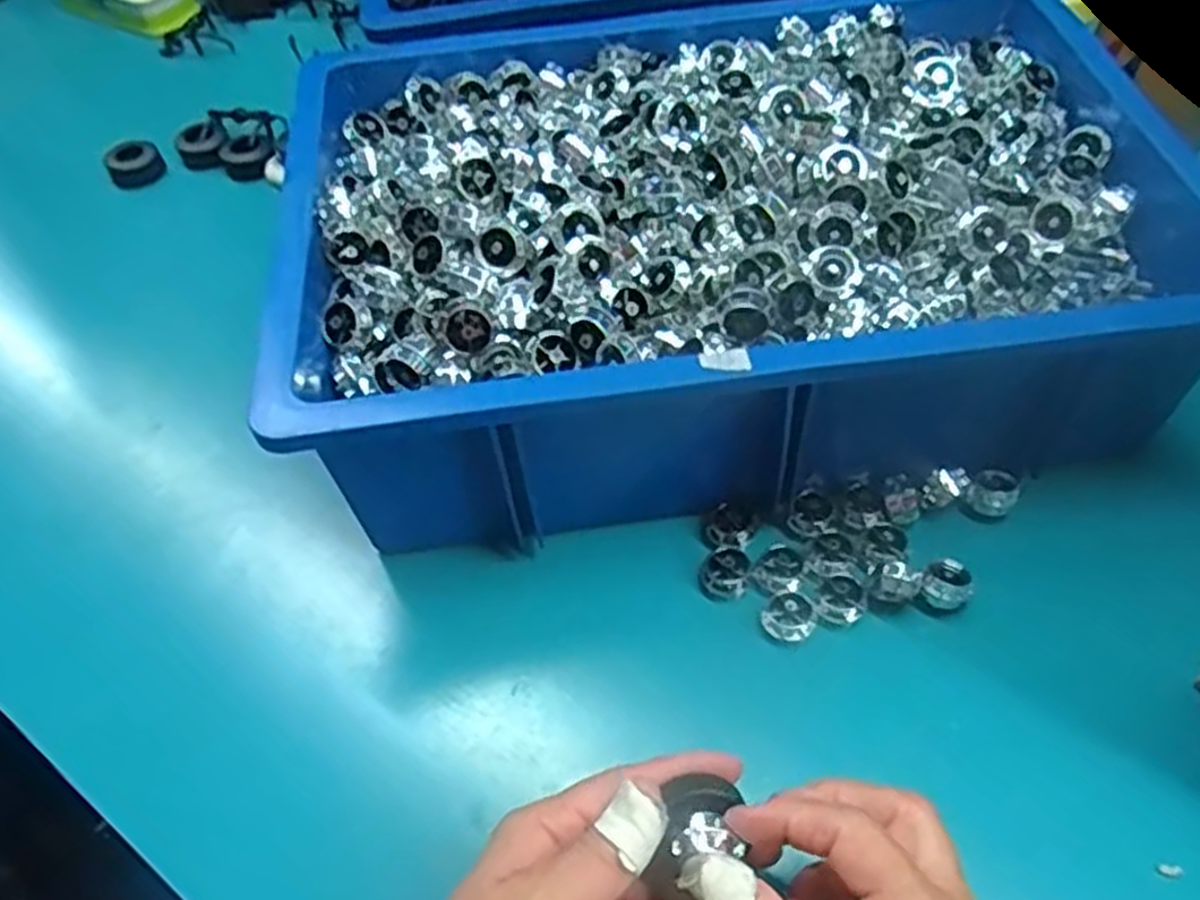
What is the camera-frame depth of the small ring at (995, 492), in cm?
45.7
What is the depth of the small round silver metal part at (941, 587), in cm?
42.4
